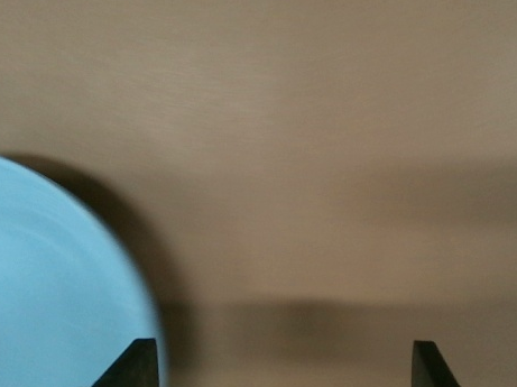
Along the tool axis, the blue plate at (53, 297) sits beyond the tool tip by 7 centimeters.
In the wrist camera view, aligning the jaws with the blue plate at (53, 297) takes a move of 13 centimeters left and 1 centimeter up.
